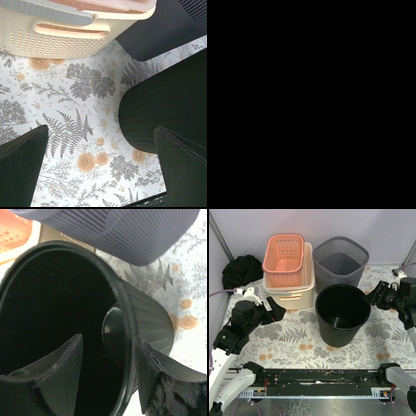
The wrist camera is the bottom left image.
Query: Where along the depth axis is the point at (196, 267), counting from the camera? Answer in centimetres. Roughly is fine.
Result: 38 cm
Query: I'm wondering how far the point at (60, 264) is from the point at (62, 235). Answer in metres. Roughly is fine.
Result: 0.19 m
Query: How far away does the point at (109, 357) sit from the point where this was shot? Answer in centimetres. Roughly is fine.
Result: 45 cm
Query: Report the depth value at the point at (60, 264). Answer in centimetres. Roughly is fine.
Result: 26 cm
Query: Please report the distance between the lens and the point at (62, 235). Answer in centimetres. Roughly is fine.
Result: 42 cm
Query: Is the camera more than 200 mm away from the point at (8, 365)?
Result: yes
